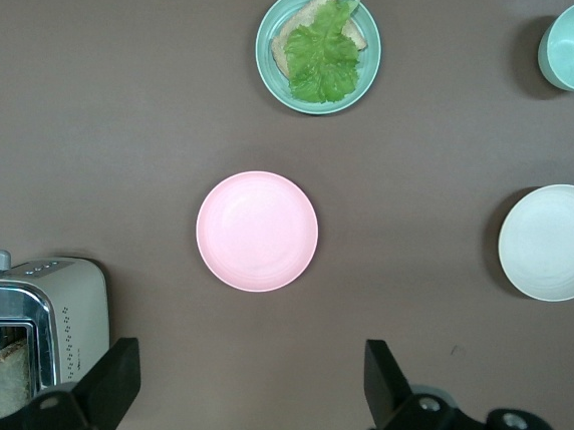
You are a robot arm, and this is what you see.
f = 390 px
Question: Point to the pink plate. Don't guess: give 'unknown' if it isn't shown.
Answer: (258, 230)

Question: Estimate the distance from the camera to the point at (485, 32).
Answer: Around 63 centimeters.

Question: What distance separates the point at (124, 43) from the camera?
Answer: Somewhere near 61 centimeters.

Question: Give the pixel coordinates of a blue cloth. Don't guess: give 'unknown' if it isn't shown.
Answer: unknown

